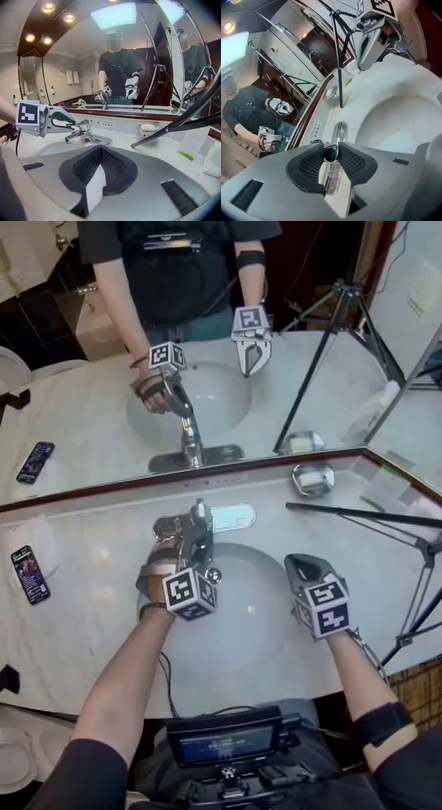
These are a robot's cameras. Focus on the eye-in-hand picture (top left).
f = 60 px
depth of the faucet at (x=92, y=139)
31.2 cm
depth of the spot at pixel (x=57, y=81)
113.6 cm
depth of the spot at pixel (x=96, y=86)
183.7 cm
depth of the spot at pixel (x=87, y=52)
147.7 cm
